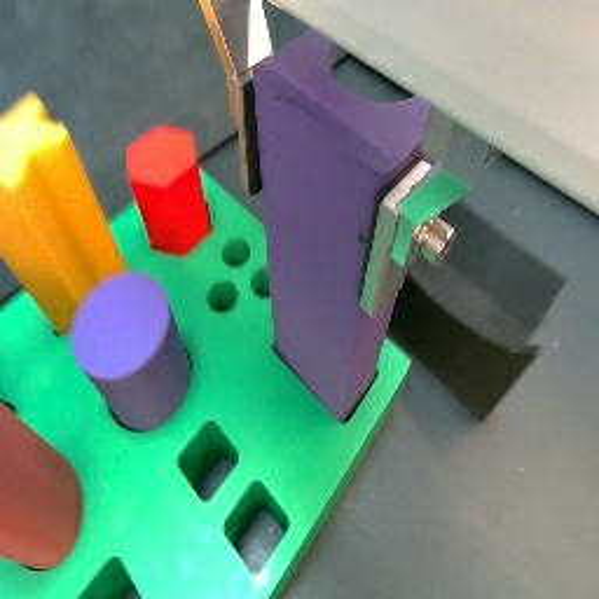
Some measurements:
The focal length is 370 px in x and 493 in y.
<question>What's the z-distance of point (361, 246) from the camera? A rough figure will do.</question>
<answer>13 cm or so.</answer>
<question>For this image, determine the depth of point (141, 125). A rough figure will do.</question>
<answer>36 cm.</answer>
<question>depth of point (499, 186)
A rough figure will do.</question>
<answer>The depth is 38 cm.</answer>
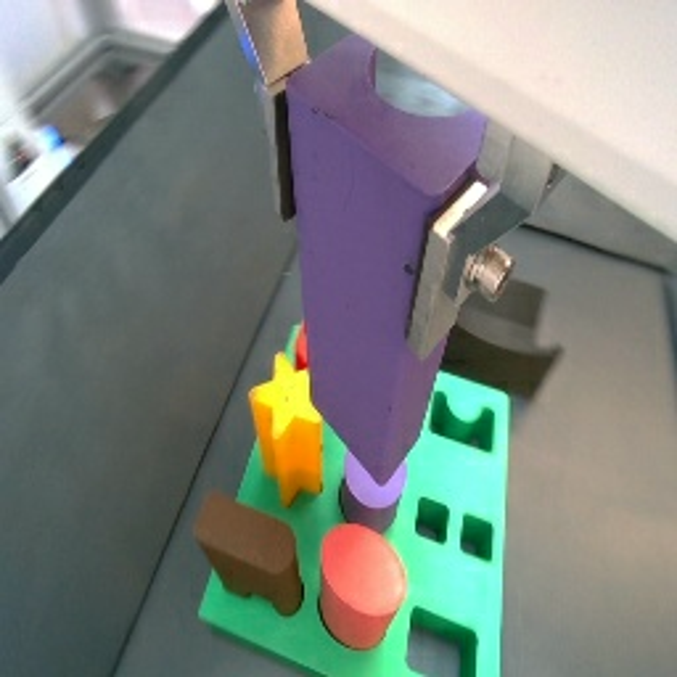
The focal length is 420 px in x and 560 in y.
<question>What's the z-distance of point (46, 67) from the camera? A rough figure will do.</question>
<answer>82 cm or so.</answer>
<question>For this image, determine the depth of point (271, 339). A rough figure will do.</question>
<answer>50 cm.</answer>
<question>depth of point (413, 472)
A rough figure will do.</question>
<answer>The depth is 38 cm.</answer>
